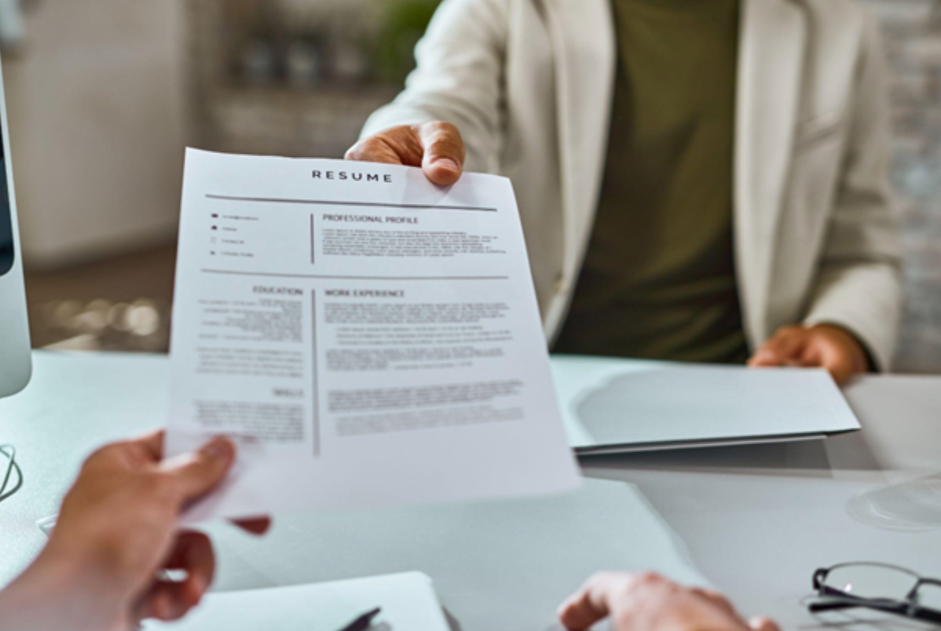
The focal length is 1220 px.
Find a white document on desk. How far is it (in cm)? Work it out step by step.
Position in the image: (360, 337)
Opposite edges: (181, 238), (574, 464)
Size in the image = √((574 − 181)² + (464 − 238)²) = 453 px
Physical size ≈ 24.7 cm
Distance = focal length × physical size ÷ size in the image = 1220 × 24.7 ÷ 453 = 66.5 cm
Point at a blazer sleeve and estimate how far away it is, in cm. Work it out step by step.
Position in the image: (865, 222)
Opposite edges: (868, 13), (876, 369)
Size in the image = √((876 − 868)² + (369 − 13)²) = 356 px
Physical size ≈ 37.3 cm
Distance = focal length × physical size ÷ size in the image = 1220 × 37.3 ÷ 356 = 127.8 cm
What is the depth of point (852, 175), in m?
1.30
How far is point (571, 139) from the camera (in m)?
1.24
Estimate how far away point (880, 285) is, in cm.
122.3
